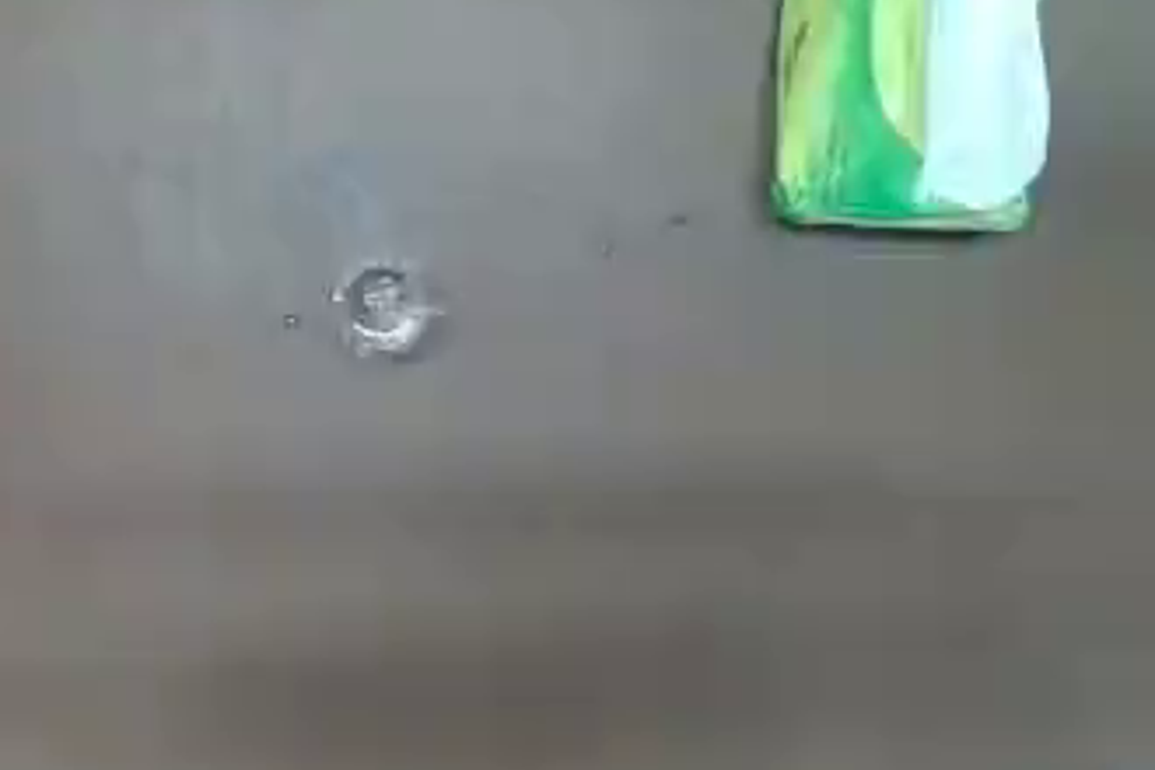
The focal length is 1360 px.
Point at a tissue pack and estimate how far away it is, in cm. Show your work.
Position in the image: (911, 64)
Edges: (782, 23), (1037, 36)
Apparent size = sqrt((1037 - 782)^2 + (36 - 23)^2) = 255 px
Actual size ≈ 9.9 cm
Distance from the camera = focal length * actual size / apparent size = 1360 * 9.9 / 255 = 52.8 cm
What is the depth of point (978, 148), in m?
0.511
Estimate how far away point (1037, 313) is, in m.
0.597
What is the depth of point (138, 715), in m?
0.634
